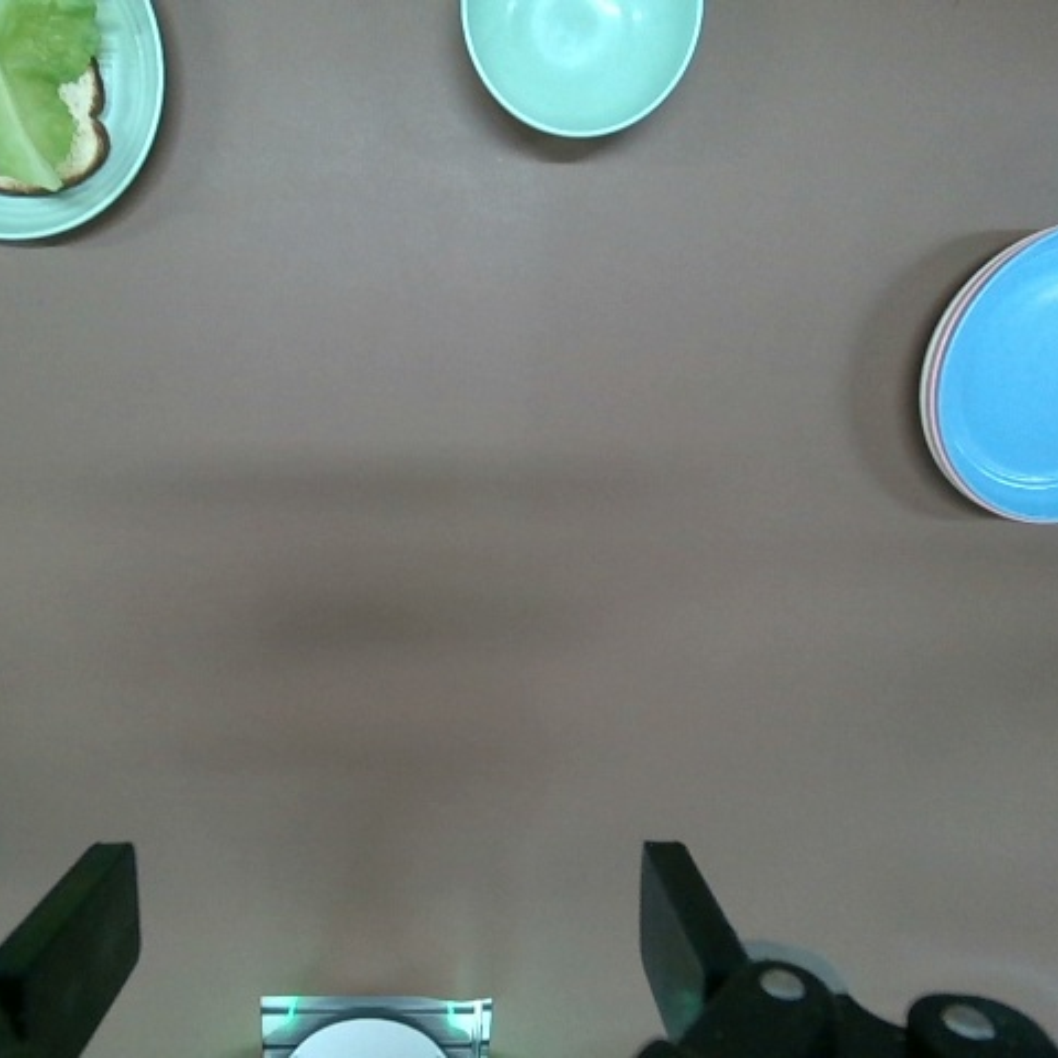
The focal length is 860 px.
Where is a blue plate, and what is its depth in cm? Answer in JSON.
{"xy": [1048, 369], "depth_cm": 57.4}
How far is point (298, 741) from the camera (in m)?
0.644
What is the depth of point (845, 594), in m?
0.625
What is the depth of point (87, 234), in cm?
54.1
